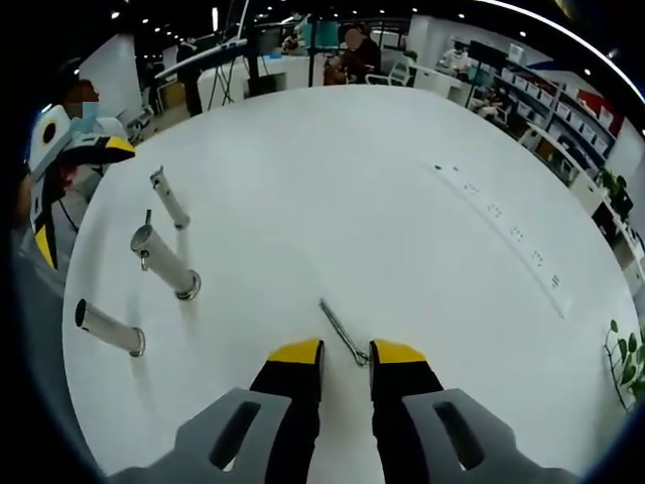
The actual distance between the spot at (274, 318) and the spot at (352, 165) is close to 0.185 m.
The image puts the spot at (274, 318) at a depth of 0.130 m.
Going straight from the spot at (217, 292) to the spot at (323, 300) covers 0.078 m.
